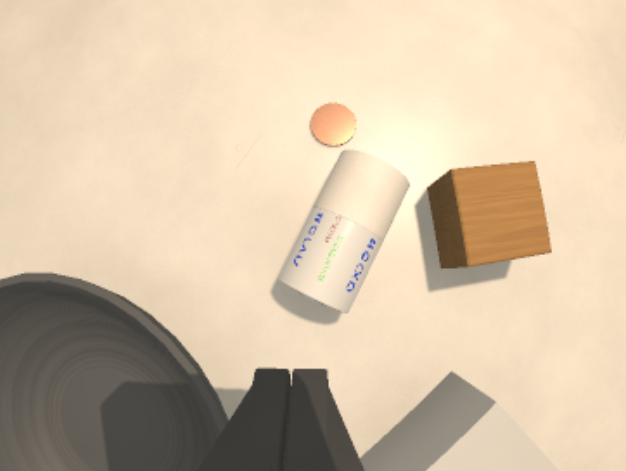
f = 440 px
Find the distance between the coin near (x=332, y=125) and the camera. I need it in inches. 8.0 inches.
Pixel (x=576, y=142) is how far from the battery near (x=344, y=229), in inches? 5.7 inches.
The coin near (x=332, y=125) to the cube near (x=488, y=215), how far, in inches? 3.3 inches.
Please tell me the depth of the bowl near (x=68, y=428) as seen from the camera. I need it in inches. 7.4 inches.
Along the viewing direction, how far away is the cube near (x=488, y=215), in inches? 6.3 inches.
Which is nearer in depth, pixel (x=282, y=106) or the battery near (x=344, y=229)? The battery near (x=344, y=229).
